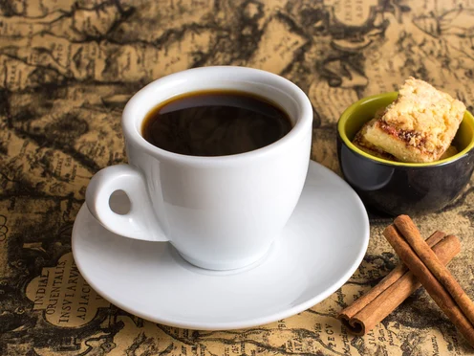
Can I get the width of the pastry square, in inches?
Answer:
1.6 inches
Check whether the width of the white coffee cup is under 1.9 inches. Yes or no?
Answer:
no
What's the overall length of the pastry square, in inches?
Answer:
2.3 inches
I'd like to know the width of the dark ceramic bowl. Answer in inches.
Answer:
2.7 inches
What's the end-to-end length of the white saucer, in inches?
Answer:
5.1 inches
